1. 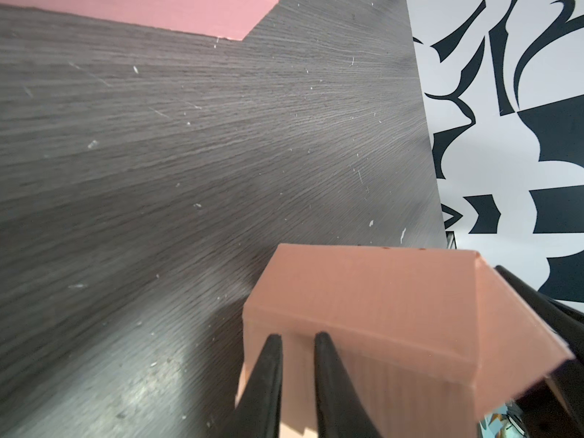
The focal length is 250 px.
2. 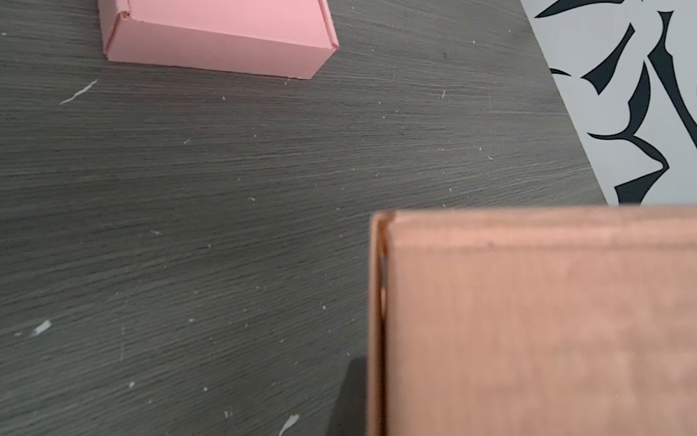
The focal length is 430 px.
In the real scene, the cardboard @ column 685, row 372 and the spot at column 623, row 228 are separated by 18 mm, point to point.
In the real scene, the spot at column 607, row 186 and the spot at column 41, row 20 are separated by 764 mm, point to point.
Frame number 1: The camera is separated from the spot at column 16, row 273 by 92 mm.
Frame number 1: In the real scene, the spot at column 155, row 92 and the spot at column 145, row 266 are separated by 84 mm, point to point.
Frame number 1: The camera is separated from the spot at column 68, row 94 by 103 mm.
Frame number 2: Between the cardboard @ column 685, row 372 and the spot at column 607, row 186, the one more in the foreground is the cardboard @ column 685, row 372.
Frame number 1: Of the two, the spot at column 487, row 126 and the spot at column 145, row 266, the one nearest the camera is the spot at column 145, row 266.
